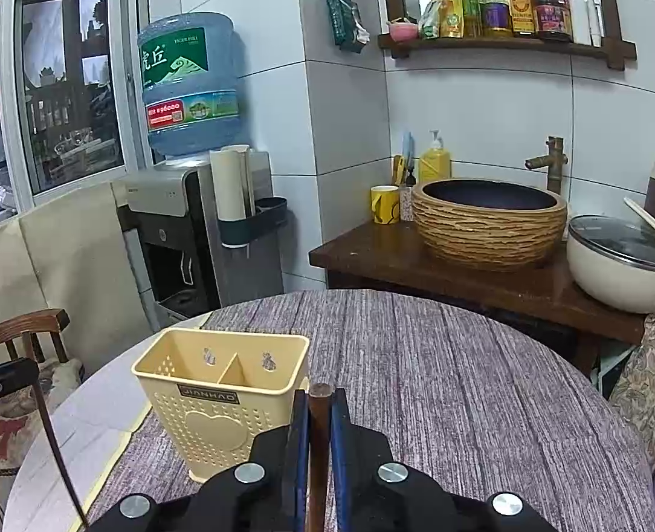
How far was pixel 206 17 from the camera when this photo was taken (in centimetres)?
73.8

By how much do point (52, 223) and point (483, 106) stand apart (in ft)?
4.127

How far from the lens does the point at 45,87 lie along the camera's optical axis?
0.758m

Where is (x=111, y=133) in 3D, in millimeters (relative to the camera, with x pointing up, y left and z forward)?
(429, 658, 960)

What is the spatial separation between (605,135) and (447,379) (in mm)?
858

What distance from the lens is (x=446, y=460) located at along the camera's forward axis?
0.334 metres

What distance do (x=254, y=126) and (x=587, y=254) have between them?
87.3 centimetres

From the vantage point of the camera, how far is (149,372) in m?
0.291

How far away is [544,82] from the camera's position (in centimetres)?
82.1

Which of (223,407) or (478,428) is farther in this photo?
(478,428)

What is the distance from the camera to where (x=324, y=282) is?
1.038 metres

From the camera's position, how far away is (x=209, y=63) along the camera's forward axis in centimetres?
78.8

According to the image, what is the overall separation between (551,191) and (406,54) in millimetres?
600

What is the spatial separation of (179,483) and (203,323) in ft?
1.106

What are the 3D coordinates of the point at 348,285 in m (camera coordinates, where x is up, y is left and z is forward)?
(-0.051, -0.054, 0.968)

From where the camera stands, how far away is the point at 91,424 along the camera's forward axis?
398 mm

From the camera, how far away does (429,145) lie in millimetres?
1109

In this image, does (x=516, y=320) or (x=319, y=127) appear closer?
(x=516, y=320)

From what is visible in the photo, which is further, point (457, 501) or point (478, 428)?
point (478, 428)

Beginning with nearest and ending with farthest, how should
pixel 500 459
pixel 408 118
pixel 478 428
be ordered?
pixel 500 459 → pixel 478 428 → pixel 408 118

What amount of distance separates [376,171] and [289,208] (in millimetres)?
318

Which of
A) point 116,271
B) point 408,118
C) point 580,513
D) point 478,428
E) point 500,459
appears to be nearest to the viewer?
point 580,513

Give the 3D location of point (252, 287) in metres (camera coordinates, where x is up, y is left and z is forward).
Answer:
(-0.058, 0.209, 1.030)
